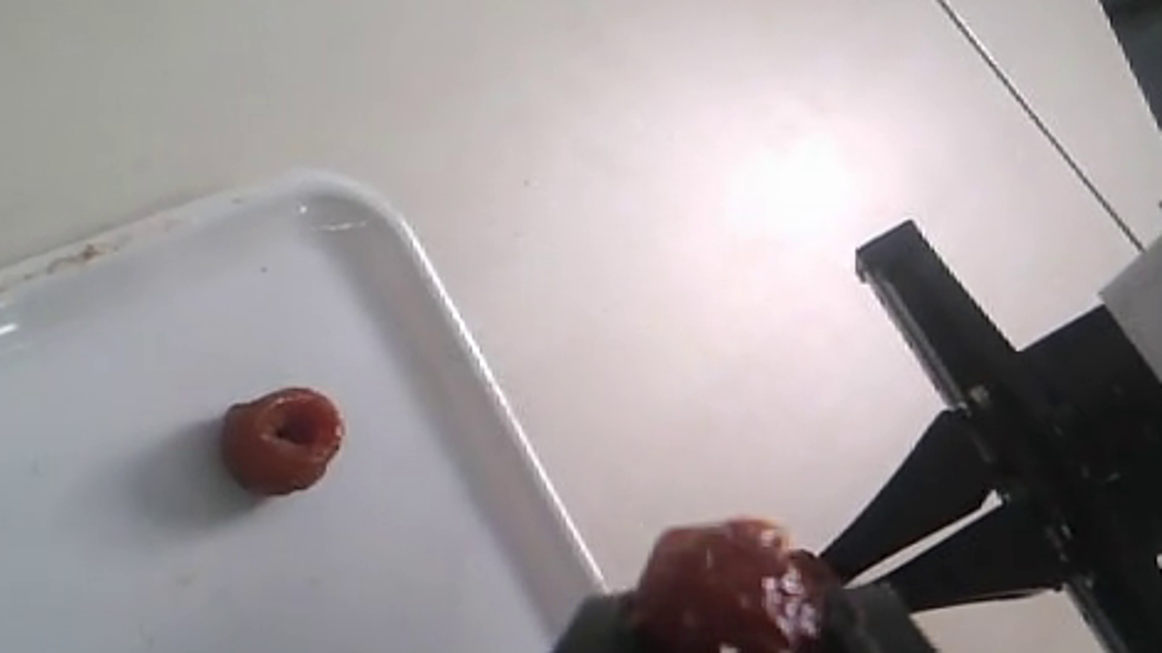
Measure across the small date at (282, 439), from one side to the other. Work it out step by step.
Actual size ≈ 2.5 cm
Edge pixels: (267, 394), (299, 490)
Size in pixels = sqrt((299 - 267)^2 + (490 - 394)^2) = 101 px
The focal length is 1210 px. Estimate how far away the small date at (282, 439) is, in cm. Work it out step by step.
Depth = focal length * actual size / size in pixels = 1210 * 2.5 / 101 = 30.0 cm
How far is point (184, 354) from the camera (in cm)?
30.1
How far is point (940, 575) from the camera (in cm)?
30.9
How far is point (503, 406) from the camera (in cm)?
35.8
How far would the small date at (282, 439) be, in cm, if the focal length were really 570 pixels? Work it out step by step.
Depth = focal length * actual size / size in pixels = 570 * 2.5 / 101 = 14.1 cm
